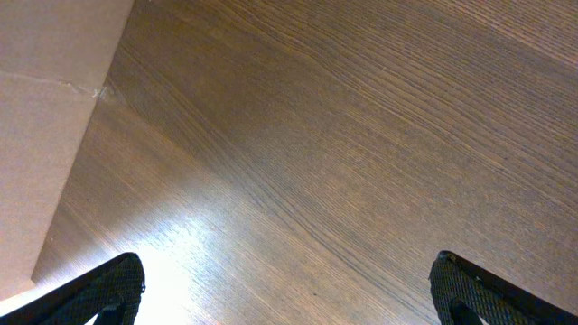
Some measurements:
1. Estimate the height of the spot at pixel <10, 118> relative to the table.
Around 9.8 centimeters.
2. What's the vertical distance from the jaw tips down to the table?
Around 23.4 centimeters.
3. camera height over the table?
Around 32.0 centimeters.
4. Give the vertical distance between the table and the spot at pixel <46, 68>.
Around 7.8 centimeters.
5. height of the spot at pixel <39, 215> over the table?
Around 2.1 centimeters.
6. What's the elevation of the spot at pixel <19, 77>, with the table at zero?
Around 10.2 centimeters.
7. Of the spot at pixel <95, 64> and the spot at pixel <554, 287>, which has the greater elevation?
The spot at pixel <95, 64>.
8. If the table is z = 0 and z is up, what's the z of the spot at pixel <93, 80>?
Around 1.6 centimeters.
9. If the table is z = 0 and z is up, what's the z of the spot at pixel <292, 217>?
Around 0.0 centimeters.
